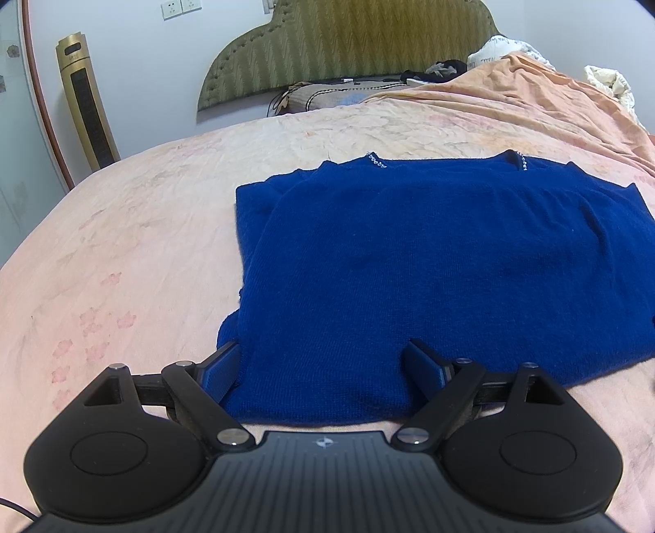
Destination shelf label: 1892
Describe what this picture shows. A black two-jawed gripper faces a partly folded blue knitted garment on a pale pink floral bedsheet, with a green padded headboard and a gold and black tower-shaped object behind.
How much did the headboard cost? Can't tell from the photo
Give me the range from the camera to the spot at pixel column 385, row 56. Use centimeters. Number only. 123.1
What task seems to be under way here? Folding a garment
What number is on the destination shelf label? 1892
Taking the spot at pixel column 75, row 359 as the reference, how far behind it is the pink floral bedsheet seen at column 123, row 246 in depth? Use centimeters. Number only. 10.4
Say whether the deep blue knitted sweater seen at column 430, row 267 is located less than 40cm from the camera that shot this. yes
